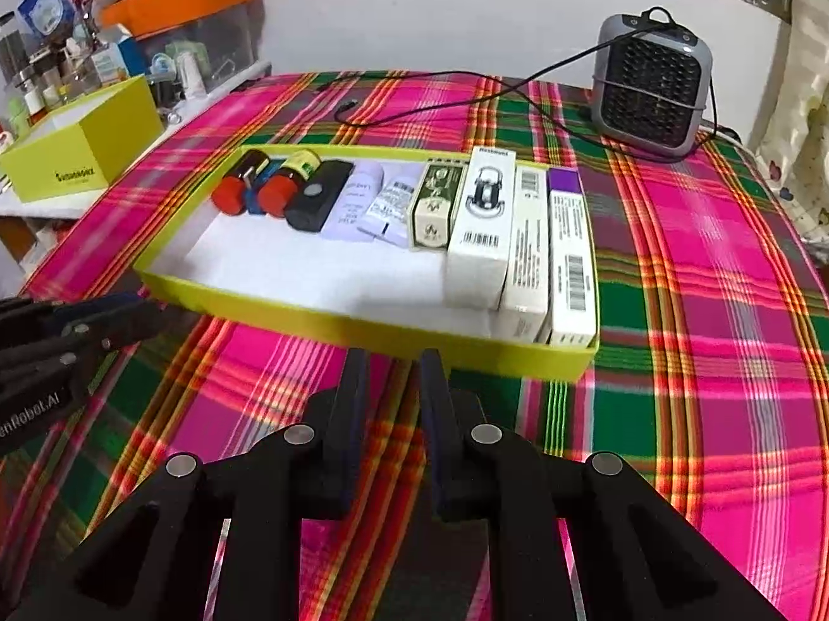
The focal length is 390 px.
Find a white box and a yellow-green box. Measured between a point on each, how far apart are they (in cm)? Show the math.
White box: pixel (482, 229), depth ≈ 19.8 cm
Yellow-green box: pixel (89, 141), depth ≈ 34.0 cm
Difference across the image ≈ 42.7 cm
Depth difference = 34.0 - 19.8 = 14.2 cm
Distance = √(difference across the image² + depth difference²) = √(42.7² + 14.2²) = 45.0 cm
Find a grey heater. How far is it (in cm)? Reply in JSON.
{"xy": [651, 81], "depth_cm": 28.2}
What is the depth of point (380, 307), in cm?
22.4
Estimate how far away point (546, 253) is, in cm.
19.9
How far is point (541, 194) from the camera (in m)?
0.23
